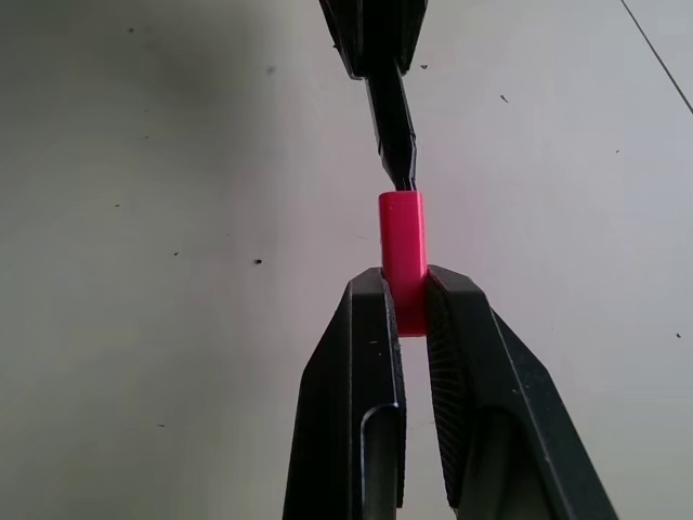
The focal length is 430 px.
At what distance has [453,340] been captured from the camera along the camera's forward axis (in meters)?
0.069

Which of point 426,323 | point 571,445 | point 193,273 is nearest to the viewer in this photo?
point 571,445

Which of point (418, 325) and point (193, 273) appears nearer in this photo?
point (418, 325)

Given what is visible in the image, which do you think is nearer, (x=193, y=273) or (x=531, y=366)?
(x=531, y=366)

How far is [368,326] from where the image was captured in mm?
70

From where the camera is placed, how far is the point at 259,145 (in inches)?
6.42

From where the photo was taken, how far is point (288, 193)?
158mm

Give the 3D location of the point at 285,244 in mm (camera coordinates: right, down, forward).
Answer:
(-20, -5, 150)

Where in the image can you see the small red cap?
(401, 249)

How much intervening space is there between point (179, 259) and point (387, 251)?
0.257ft

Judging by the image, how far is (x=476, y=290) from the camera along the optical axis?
0.080 m

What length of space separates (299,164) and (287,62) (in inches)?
1.99

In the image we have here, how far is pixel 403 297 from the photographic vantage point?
0.093m

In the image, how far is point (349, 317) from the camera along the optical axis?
0.073 m

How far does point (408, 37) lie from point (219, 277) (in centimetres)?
9.1

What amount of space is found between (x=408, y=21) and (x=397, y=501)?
4.27 inches

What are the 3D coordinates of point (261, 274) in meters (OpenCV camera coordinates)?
(-0.027, 0.005, 0.144)

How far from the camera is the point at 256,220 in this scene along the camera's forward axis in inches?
5.98
